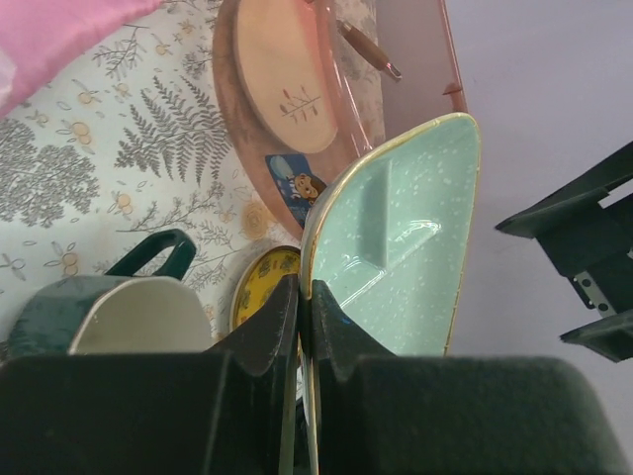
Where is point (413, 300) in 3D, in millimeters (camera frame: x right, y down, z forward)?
(62, 35, 229)

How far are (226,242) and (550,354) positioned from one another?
1.947ft

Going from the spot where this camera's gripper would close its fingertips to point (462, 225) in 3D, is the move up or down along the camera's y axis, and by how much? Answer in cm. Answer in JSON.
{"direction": "up", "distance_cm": 2.7}

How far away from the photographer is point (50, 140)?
0.874 feet

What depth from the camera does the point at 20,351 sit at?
21.9 centimetres

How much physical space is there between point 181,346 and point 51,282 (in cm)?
11.3

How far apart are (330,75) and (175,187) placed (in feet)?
0.553

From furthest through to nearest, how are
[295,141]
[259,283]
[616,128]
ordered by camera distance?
[616,128] → [295,141] → [259,283]

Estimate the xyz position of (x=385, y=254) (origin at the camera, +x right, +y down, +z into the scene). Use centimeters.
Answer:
(3.7, 0.7, 18.7)

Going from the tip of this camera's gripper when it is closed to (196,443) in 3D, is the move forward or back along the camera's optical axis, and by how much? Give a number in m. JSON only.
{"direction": "back", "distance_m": 0.116}

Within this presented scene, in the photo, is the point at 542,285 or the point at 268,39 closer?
the point at 268,39

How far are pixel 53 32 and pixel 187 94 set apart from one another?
0.123 m

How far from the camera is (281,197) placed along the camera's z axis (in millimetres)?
406

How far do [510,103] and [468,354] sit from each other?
45.6 centimetres

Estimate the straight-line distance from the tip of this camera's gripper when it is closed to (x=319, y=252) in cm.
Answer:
1.7

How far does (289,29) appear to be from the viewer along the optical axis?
48.1 centimetres

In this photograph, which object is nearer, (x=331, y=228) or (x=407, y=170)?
(x=331, y=228)

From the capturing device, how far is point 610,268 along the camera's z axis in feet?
0.926

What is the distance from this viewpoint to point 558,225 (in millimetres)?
296

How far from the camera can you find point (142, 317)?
0.698 ft

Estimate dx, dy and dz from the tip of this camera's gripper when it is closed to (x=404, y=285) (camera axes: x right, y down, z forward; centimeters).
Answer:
(5.4, 0.6, 6.4)

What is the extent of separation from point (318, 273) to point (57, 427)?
0.133m

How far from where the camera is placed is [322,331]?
9.2cm

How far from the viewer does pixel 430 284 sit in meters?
0.230

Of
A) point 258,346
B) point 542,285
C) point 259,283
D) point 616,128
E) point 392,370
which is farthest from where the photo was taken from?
point 542,285

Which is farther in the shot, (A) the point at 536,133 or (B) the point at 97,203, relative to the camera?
(A) the point at 536,133

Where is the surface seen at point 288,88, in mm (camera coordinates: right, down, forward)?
(-25, -185, 470)
